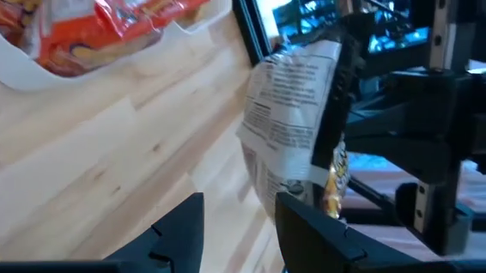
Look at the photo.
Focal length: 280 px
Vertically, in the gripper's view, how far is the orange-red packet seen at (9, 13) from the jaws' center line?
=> 8.3 centimeters up
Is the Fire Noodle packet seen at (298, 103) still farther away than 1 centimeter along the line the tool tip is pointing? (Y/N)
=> Y
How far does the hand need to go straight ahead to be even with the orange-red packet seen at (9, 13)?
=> 10.6 centimeters
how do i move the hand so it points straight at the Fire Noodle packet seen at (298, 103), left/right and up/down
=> 2.7 centimeters to the right, then 3.6 centimeters up
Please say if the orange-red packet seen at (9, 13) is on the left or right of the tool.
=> Left
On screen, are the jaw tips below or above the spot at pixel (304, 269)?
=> Above
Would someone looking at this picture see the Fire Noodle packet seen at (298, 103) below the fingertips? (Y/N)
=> N
